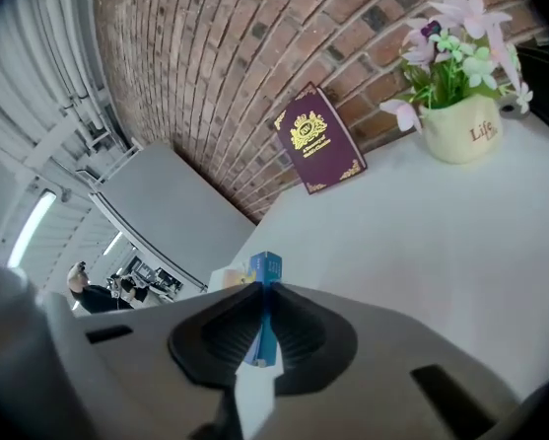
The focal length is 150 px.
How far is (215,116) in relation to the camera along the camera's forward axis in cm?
47.8

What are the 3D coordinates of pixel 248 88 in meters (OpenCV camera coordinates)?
(-0.070, -0.380, 0.331)

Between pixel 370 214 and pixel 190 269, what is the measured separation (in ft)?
2.812

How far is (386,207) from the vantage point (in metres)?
0.202

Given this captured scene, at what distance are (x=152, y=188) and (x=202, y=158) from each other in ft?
1.139

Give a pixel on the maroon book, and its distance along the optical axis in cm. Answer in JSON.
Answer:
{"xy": [318, 139], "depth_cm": 29.1}

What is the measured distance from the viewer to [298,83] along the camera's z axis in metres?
0.272

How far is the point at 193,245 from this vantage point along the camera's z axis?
764 millimetres

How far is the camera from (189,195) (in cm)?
78.2

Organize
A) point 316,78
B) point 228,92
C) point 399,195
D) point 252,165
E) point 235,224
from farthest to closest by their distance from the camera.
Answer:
point 235,224
point 252,165
point 228,92
point 316,78
point 399,195

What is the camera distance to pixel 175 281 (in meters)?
4.407

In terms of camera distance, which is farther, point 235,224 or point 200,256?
point 235,224

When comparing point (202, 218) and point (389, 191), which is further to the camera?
point (202, 218)

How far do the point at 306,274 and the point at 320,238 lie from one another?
0.249 ft

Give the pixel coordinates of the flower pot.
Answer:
(461, 128)

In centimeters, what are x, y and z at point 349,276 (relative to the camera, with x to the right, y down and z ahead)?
(10.2, 7.8, 18.6)

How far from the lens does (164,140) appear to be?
852 millimetres

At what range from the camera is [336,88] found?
24.5cm

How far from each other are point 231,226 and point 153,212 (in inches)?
18.17
